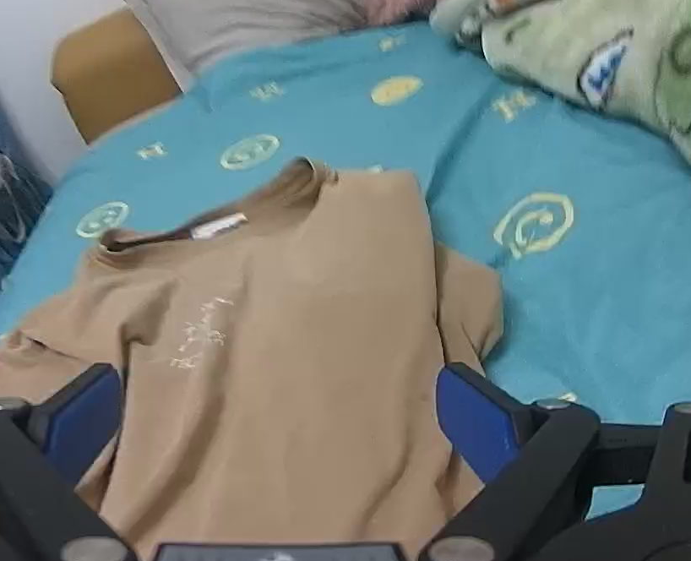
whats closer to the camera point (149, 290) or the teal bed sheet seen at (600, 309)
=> The teal bed sheet seen at (600, 309).
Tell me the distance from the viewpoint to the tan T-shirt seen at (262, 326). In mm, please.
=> Approximately 442 millimeters.
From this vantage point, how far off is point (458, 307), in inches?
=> Approximately 16.3 inches.
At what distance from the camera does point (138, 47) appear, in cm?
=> Approximately 106.1 centimeters.
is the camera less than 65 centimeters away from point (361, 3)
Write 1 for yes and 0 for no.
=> 0
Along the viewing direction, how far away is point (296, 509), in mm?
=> Approximately 305 millimeters.
